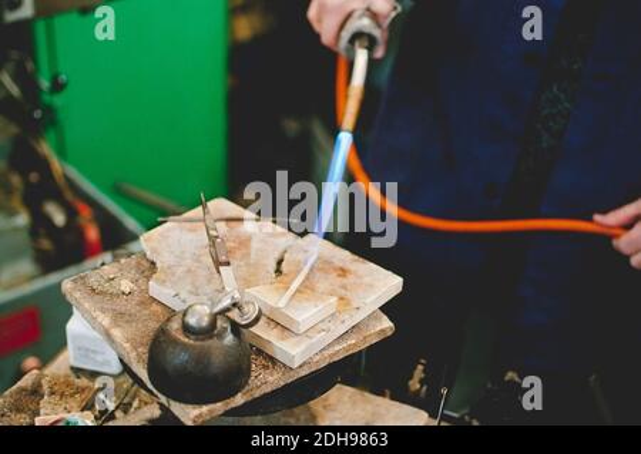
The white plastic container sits 922 millimeters from the camera.
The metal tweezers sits 799 millimeters from the camera.
